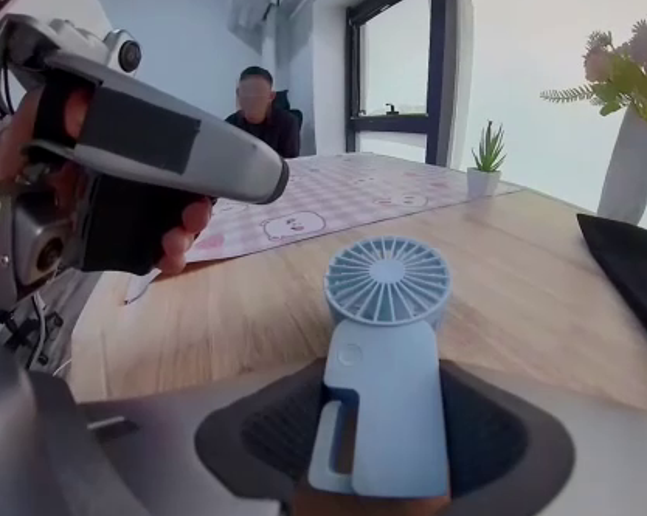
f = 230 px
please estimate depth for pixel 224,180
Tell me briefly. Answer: Pixel 224,180 appears at a camera distance of 8.3 centimetres.
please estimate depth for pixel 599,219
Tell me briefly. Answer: From where the picture was taken, pixel 599,219 is about 17.6 centimetres away.
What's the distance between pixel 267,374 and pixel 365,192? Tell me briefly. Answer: A straight line from pixel 267,374 to pixel 365,192 would be 37.3 centimetres long.
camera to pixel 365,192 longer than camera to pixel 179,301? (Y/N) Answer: Y
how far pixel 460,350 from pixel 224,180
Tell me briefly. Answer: distance from pixel 460,350 to pixel 224,180 is roughly 14.3 centimetres
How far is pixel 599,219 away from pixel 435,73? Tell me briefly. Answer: Going straight from pixel 599,219 to pixel 435,73 covers 102.7 centimetres.
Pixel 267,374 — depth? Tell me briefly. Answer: The depth of pixel 267,374 is 8.4 centimetres.
